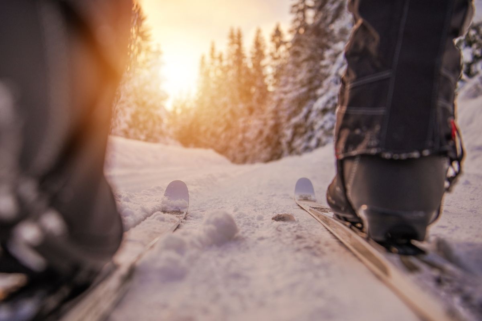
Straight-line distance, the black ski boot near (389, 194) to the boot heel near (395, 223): 3.1 centimeters.
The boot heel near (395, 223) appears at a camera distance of 30.2 centimeters.
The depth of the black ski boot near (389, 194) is 30.5 centimeters.
